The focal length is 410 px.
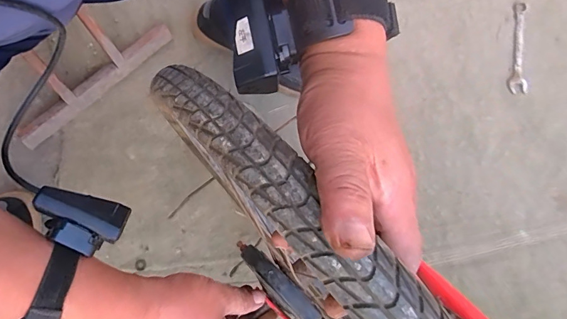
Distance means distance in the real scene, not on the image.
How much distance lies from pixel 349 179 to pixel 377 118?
0.163 ft

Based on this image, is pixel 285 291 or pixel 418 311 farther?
pixel 285 291

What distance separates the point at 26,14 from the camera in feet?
0.786

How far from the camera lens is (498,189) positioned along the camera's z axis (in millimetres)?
791

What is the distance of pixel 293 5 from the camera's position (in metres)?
0.252

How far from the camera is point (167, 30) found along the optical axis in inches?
28.90

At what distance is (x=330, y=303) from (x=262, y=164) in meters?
0.108

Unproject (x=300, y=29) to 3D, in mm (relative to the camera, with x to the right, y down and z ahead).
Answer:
(9, -81, 253)

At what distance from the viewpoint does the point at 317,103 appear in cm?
22.1

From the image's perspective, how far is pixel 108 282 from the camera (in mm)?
303

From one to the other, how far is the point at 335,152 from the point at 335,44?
75mm

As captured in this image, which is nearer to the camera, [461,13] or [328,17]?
[328,17]

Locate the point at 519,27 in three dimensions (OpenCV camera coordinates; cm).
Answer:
(45.8, -26.1, 84.5)

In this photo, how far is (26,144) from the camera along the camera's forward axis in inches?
25.94

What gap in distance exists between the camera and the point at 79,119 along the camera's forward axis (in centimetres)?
70.7

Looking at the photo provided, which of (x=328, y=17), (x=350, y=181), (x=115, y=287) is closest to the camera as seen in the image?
(x=350, y=181)

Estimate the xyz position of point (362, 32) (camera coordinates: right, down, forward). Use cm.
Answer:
(4.4, -7.4, 23.9)

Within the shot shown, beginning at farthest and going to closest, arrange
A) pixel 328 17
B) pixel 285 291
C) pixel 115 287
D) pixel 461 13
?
pixel 461 13
pixel 285 291
pixel 115 287
pixel 328 17

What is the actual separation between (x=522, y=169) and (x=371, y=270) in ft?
2.386

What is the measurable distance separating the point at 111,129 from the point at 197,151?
269mm

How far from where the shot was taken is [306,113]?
0.226 meters

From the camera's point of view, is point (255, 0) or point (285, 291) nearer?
point (255, 0)

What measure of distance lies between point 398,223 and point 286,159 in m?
0.070
